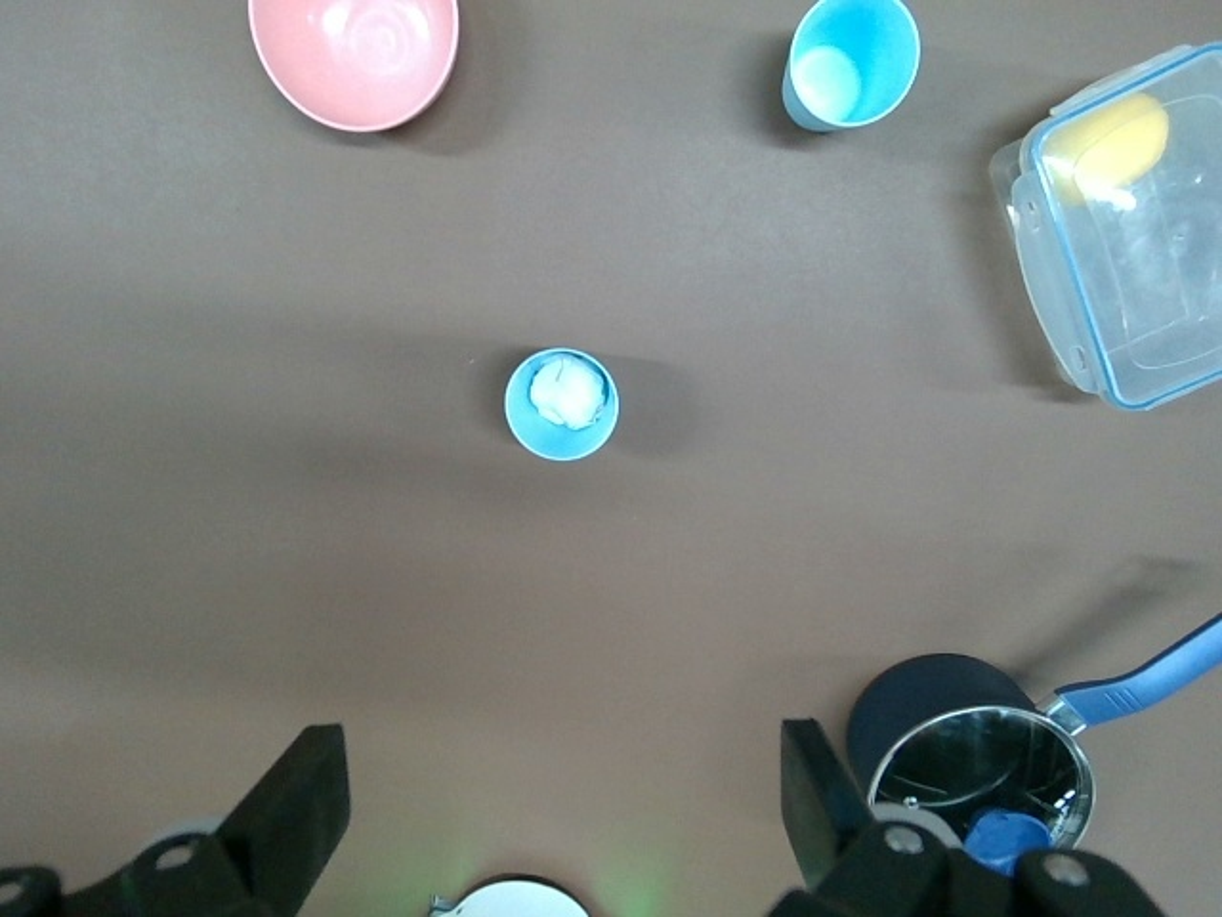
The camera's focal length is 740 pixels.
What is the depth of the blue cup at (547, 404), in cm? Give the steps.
Real size ~ 8.2 cm
Edges: (505, 404), (617, 404)
Apparent size = 617 - 505 = 112 px
Depth = focal length * real size / apparent size = 740 * 8.2 / 112 = 54.2 cm
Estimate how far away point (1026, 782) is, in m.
0.61
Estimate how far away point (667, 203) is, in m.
0.53
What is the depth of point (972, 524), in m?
0.59
